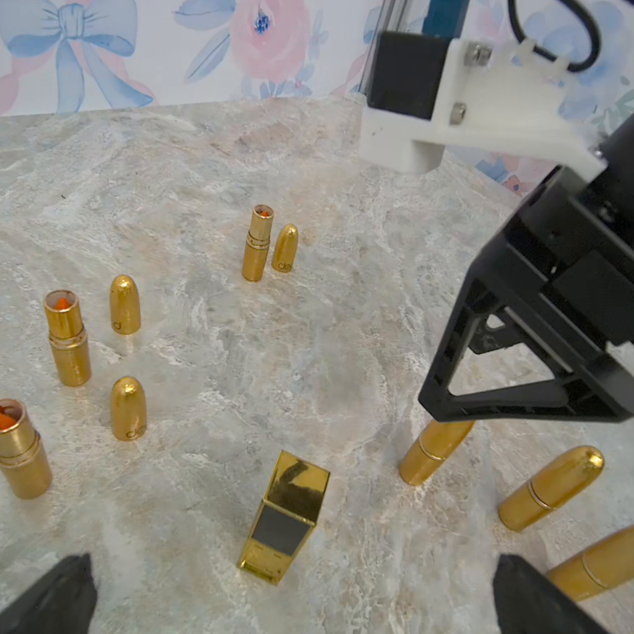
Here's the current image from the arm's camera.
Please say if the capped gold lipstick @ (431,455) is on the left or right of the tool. Right.
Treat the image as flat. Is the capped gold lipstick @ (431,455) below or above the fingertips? Above.
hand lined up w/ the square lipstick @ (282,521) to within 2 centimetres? No.
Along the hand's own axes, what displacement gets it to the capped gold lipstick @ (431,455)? Right by 80 millimetres; down by 86 millimetres; forward by 129 millimetres.
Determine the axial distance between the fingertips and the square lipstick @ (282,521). 56 millimetres.
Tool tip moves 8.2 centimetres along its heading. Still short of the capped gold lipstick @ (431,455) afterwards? Yes.
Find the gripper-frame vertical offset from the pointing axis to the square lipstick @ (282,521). Down by 52 millimetres.
